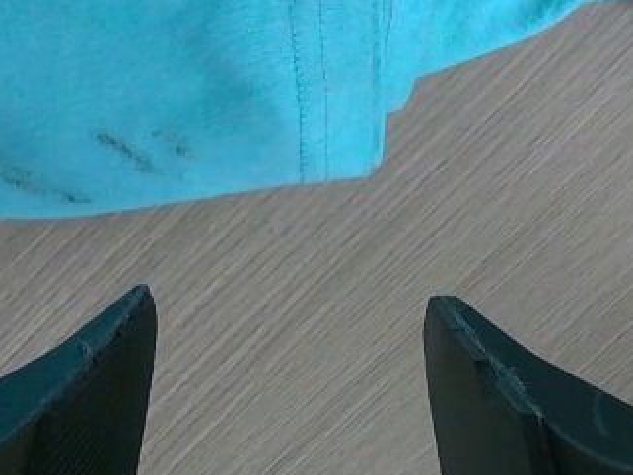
Of the surface at <314, 353> and the surface at <492, 446>, the camera is farther from the surface at <314, 353>.
From where the picture was taken, the surface at <507, 302> is about two hundred sixty-nine millimetres away.
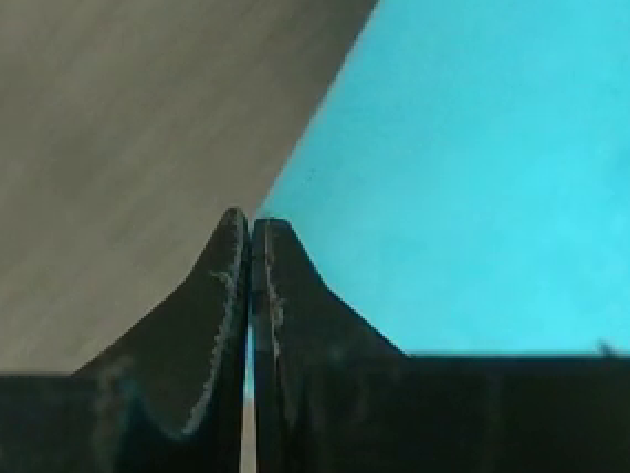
Of the surface at <284, 326> and the surface at <18, 365>, the camera is farther from the surface at <18, 365>.
From where the picture was taken, the surface at <549, 230> is about two hundred seventy-three millimetres away.
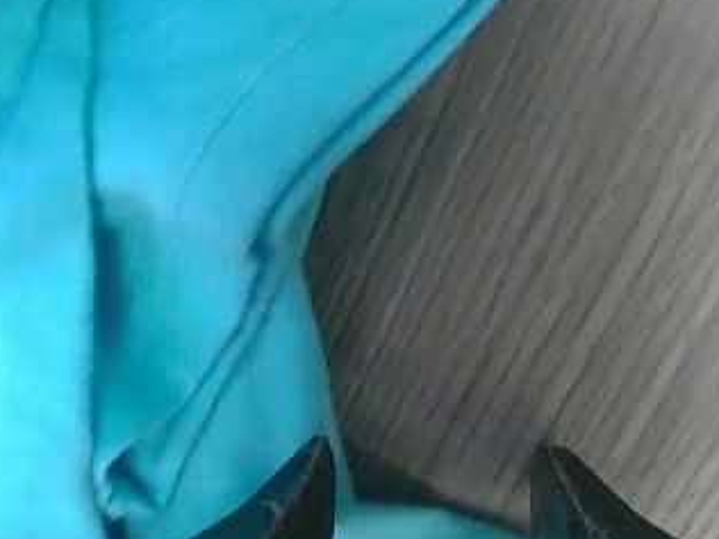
Of the surface at <230, 528> and the surface at <642, 324>, the camera is farther from the surface at <642, 324>.
From where the picture was taken, the surface at <194, 101> is about one hundred twenty-four millimetres away.
